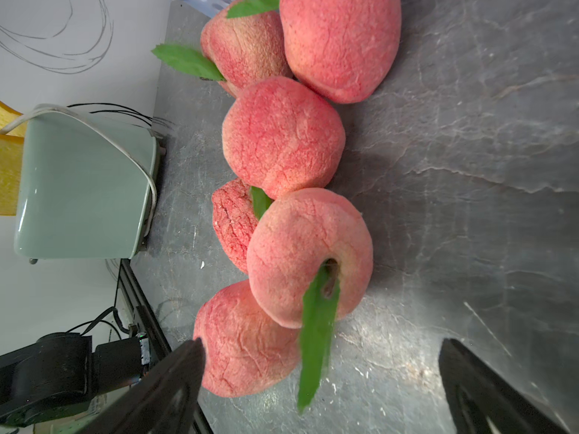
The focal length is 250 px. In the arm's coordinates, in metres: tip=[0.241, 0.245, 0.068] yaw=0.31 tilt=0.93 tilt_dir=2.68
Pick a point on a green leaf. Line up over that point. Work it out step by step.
Green leaf: pixel (316, 335)
Spot straight below the gripper: (399, 318)
Offset right in the picture ≈ -0.007 m
Offset up in the picture ≈ 0.003 m
Picture right, in the arm's axes = (cos(yaw), sin(yaw)) = (cos(0.31), sin(0.31)) = (0.952, 0.305)
Picture up, in the arm's axes = (-sin(yaw), cos(yaw)) = (-0.305, 0.952)
Move = offset right × picture right + offset up × picture up = -0.007 × (0.952, 0.305) + 0.003 × (-0.305, 0.952) = (-0.008, 0.001) m
Target = tip + move = (0.241, 0.245) + (-0.008, 0.001) = (0.233, 0.246) m
Distance to move = √((-0.008)² + 0.001²) = 0.008 m
Lined up already (within 0.02 m)? 0.008 < 0.02, so yes
